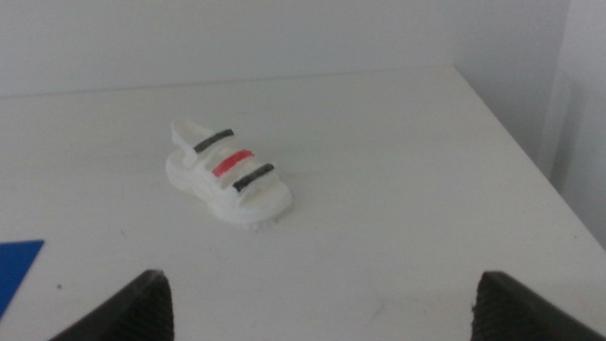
(1) Tell me the distance between the camera and point (542,233). In cm, please. Roughly is fine.
Solution: 37 cm.
(2) Looking at this photo, what's the depth of point (414,78)? In cm, please. Roughly is fine.
Solution: 63 cm.
(3) Range to point (49,259)? In cm, please. Roughly is fine.
Solution: 36 cm.
